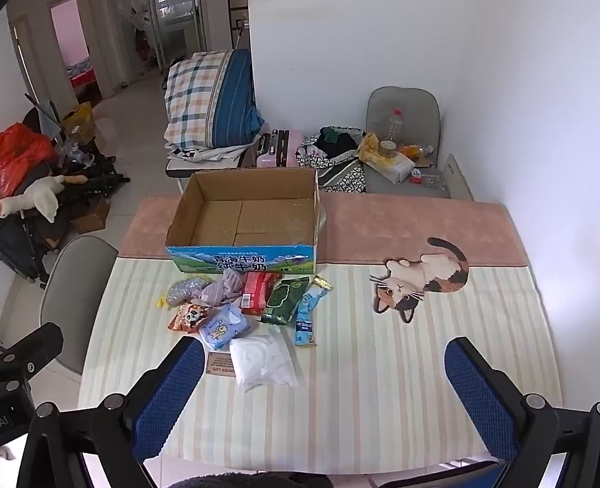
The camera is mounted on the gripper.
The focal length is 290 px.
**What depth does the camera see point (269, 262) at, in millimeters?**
592 millimeters

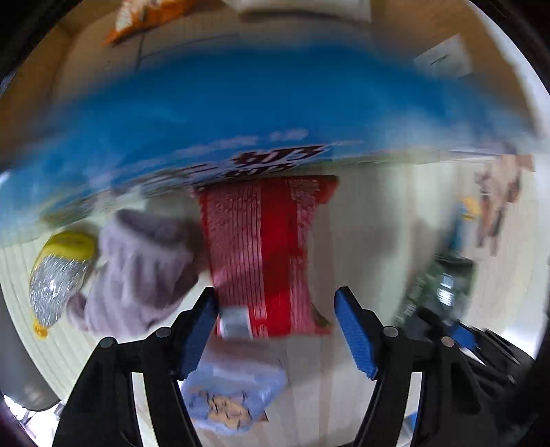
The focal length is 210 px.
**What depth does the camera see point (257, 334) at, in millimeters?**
110 millimeters

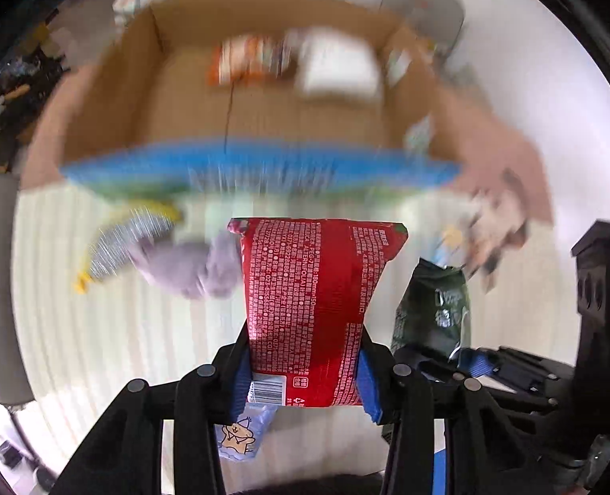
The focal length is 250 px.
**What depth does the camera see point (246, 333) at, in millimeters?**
101 millimeters

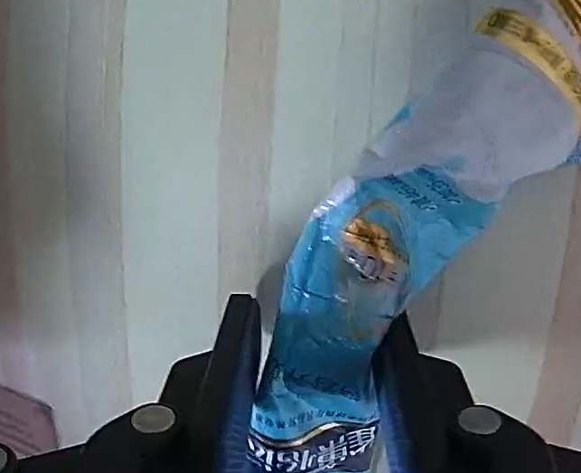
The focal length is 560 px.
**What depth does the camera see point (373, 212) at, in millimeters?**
99 millimeters

